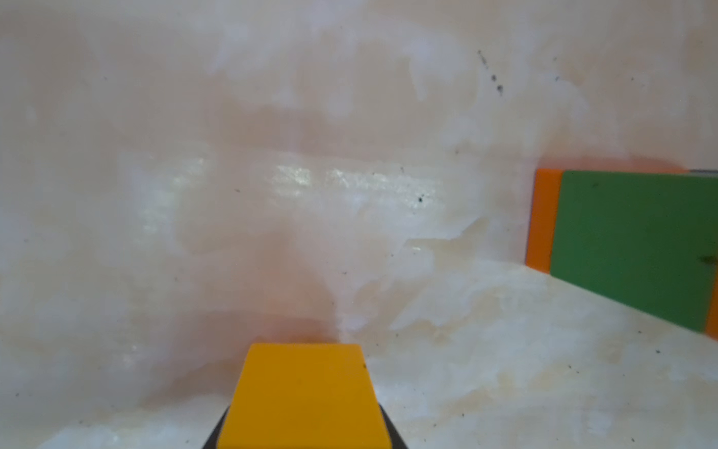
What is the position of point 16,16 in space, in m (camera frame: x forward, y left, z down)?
(0.070, 0.082, -0.047)

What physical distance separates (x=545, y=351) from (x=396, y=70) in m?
0.110

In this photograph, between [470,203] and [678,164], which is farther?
[678,164]

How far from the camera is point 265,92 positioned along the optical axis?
3.61 inches

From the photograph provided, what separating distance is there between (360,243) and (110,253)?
0.237 feet

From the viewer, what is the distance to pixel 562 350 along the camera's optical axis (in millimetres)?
142

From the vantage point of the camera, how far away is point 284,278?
102 millimetres

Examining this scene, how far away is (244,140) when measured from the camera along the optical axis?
0.092 meters

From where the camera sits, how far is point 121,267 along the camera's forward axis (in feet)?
0.283

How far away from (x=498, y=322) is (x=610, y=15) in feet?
0.327

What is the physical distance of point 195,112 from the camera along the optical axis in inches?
3.40

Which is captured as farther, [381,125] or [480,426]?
[480,426]

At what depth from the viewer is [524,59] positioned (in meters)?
0.116

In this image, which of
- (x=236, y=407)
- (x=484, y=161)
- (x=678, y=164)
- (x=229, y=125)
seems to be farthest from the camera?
(x=678, y=164)

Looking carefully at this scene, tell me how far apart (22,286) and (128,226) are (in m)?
0.031

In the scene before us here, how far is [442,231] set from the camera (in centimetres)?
11.7

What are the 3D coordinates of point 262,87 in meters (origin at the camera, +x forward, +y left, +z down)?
(0.091, 0.027, -0.035)

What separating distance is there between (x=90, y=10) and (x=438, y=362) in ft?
0.464

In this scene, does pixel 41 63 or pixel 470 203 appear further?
pixel 470 203

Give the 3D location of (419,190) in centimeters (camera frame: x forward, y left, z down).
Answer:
(11.2, -1.8, -1.0)

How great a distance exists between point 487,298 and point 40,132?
0.142 meters

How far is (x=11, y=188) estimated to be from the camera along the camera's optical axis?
0.075 meters

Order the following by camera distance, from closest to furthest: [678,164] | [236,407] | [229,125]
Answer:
[236,407], [229,125], [678,164]
